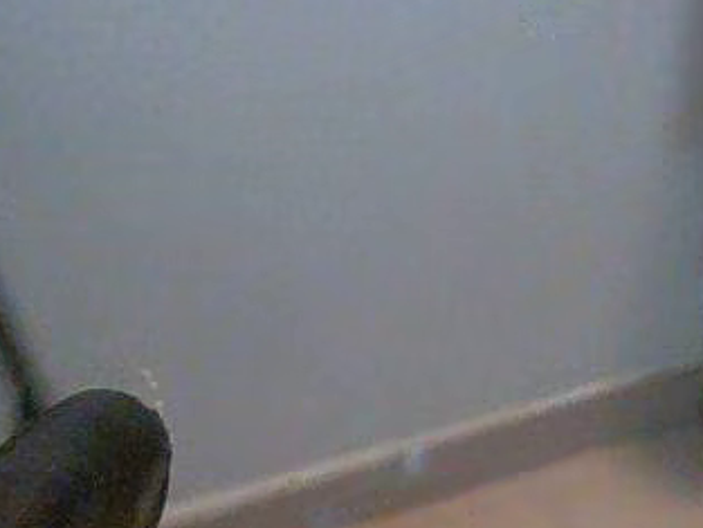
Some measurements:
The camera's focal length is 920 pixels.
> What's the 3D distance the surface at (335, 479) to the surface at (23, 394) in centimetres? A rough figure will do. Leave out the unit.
35
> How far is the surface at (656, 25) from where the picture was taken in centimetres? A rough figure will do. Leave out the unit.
82
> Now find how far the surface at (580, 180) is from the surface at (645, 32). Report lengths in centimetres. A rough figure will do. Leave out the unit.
14
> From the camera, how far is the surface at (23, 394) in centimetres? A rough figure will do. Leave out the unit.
75
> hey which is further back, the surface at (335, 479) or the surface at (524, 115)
surface at (335, 479)
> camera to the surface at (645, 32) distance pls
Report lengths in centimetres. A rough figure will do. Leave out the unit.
82
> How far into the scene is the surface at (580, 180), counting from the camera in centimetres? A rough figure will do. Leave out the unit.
87
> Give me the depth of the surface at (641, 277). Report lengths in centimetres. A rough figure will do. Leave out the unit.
94
